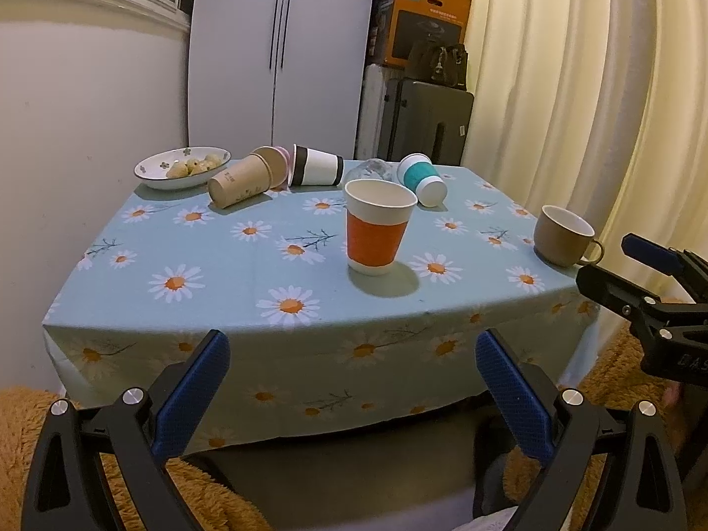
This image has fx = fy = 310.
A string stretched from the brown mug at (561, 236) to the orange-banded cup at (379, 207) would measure 12 inches.
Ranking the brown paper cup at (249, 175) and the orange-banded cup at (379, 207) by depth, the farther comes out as the brown paper cup.
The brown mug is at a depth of 15 inches.
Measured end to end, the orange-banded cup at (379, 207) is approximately 4 inches.
